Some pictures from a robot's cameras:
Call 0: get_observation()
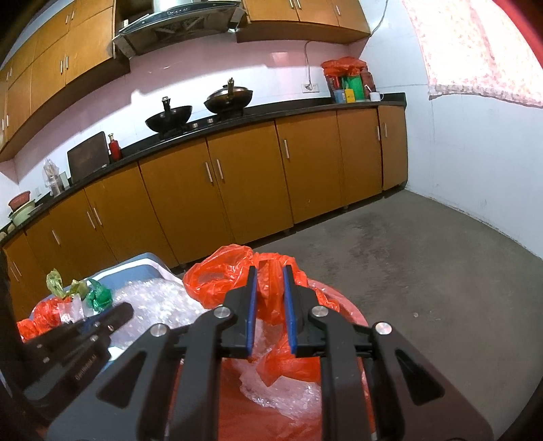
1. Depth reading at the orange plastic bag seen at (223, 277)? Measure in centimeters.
13.0 centimeters
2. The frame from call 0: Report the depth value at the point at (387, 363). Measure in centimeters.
4.9 centimeters
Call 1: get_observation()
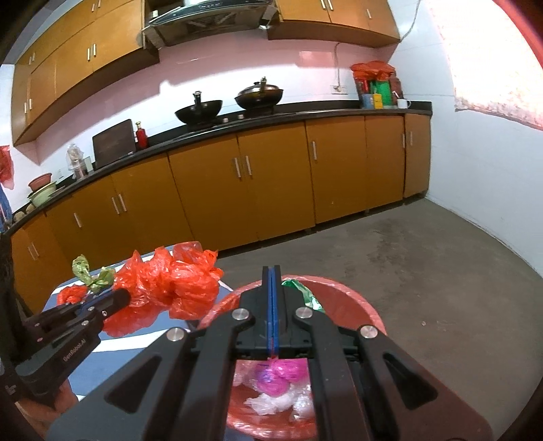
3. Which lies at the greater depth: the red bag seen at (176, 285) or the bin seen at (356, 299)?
the bin
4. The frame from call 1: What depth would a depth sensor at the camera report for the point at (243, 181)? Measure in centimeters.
110.2 centimeters
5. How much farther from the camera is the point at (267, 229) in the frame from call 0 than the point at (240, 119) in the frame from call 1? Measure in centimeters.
17.3 centimeters
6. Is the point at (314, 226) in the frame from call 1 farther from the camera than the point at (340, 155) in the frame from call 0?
yes
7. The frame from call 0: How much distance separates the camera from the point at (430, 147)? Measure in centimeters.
117.0 centimeters
